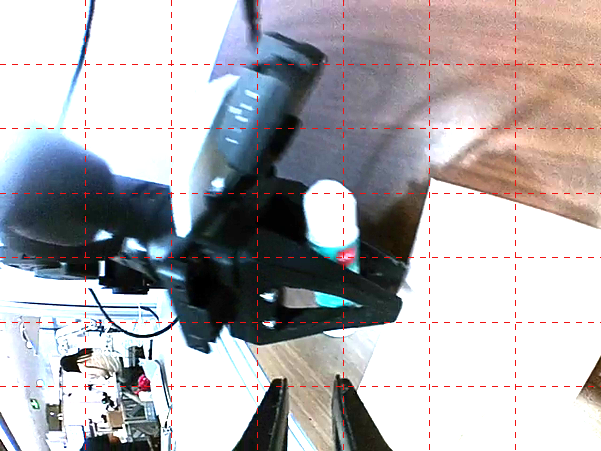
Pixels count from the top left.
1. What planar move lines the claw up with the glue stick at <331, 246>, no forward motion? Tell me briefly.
The move is 0.4 inches right and 0.9 inches up.
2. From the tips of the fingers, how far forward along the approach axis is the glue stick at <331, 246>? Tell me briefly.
2.4 inches from the fingertips.
